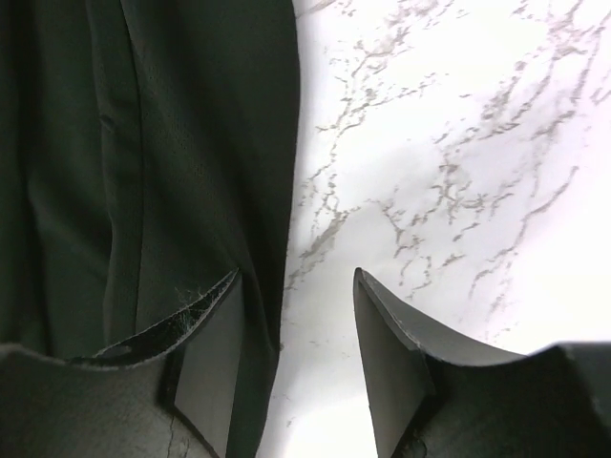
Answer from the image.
Q: Estimate how far from the lens the spot at (420,286) is. (Unit: mm) Reply in plain English.
A: Around 167 millimetres.
Q: Estimate how far from the lens the spot at (135,167) is. (Unit: mm) Reply in plain English.
A: Around 144 millimetres.
Q: Estimate how far from the lens the spot at (132,197) is. (Unit: mm) Reply in plain English.
A: Around 147 millimetres.
Q: Estimate how far from the lens the spot at (250,283) is. (Unit: mm) Reply in plain English.
A: Around 157 millimetres.
Q: Estimate how far from the lens the spot at (179,182) is. (Unit: mm) Reply in plain English.
A: Around 145 millimetres.
Q: Estimate how far from the lens the spot at (40,288) is. (Unit: mm) Reply in plain English.
A: Around 159 millimetres.
Q: Is the separation between the spot at (321,62) and the camera under 200 millimetres?
A: Yes
